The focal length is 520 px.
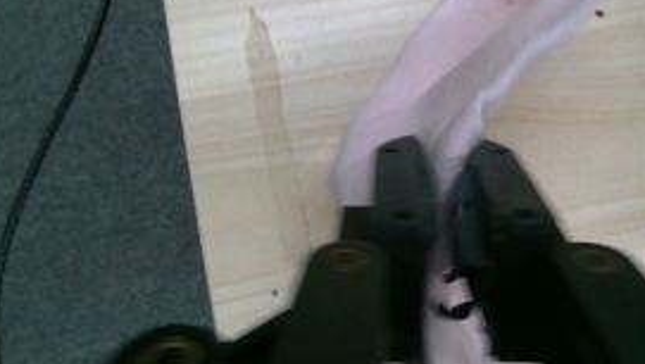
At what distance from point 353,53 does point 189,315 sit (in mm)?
752

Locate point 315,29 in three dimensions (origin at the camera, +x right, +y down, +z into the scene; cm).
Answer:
(-0.2, -5.4, 18.1)

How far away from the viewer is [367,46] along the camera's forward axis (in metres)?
0.18

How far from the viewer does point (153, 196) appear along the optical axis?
860 millimetres

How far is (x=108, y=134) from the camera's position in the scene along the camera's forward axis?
87.1cm

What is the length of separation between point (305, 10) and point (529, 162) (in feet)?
0.31

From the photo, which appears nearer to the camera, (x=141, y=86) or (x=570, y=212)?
(x=570, y=212)

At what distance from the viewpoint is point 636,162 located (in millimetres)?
166

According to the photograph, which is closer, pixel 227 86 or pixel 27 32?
pixel 227 86

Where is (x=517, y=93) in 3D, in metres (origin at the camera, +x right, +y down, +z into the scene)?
(0.068, -0.031, 0.172)

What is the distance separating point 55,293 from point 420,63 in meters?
0.87

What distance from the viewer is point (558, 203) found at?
17.0 cm

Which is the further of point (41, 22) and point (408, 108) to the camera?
point (41, 22)

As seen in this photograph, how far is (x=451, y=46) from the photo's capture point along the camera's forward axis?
0.17m

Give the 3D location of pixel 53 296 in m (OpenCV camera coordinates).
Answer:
(-0.418, 0.178, 0.887)

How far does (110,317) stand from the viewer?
0.87 m

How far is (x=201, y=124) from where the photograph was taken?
0.19 meters

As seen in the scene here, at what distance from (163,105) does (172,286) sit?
28.6 cm

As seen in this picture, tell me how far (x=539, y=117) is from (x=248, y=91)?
102 millimetres

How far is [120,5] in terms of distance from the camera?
871 millimetres

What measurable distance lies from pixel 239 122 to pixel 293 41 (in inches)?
1.35
